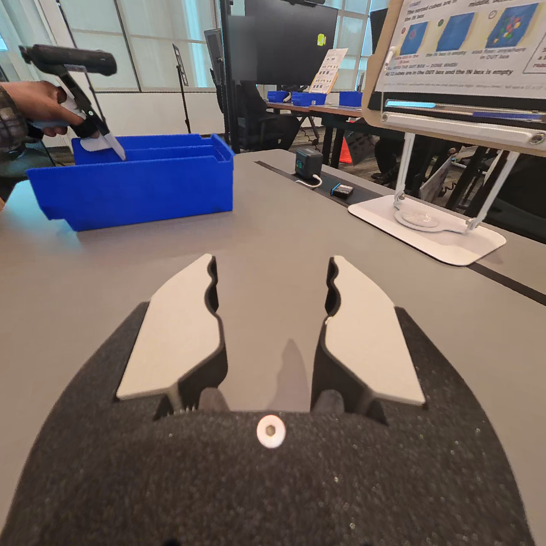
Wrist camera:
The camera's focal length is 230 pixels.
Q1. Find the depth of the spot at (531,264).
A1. About 332 millimetres from the camera.

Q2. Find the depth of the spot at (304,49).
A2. About 3743 millimetres from the camera.

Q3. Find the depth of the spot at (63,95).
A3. About 403 millimetres from the camera.

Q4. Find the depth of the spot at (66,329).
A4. About 232 millimetres from the camera.

